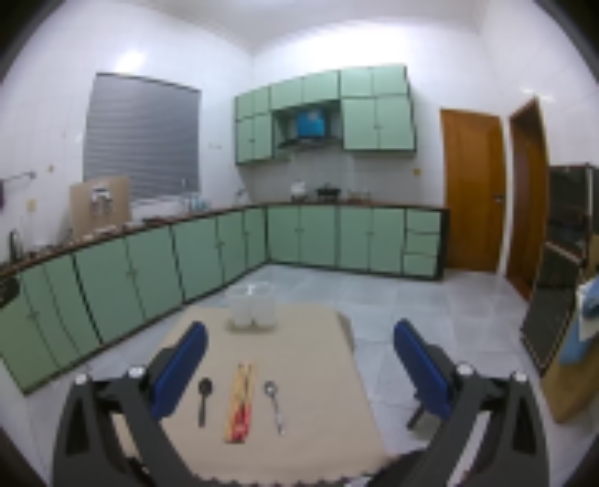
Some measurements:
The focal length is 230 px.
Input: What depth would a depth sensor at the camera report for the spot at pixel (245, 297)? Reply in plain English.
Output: The spot at pixel (245, 297) sits about 0.68 meters away.
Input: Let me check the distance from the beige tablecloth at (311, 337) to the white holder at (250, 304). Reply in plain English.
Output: Close to 0.21 meters.
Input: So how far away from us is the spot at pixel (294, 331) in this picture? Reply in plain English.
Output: Estimated at 0.69 meters.
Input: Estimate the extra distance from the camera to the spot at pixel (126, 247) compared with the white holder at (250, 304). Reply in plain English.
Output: It's 0.61 meters deeper.
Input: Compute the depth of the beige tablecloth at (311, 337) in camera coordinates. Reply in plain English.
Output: Depth: 0.65 meters.
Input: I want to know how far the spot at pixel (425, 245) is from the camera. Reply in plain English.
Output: Roughly 2.11 meters.
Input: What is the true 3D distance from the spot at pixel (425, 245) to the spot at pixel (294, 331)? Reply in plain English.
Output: About 1.97 meters.
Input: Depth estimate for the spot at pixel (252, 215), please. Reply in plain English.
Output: About 2.64 meters.
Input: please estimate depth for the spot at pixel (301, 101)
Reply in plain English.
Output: Around 2.34 meters.
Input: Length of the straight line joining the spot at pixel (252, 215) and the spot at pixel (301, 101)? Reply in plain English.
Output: About 1.54 meters, straight-line.
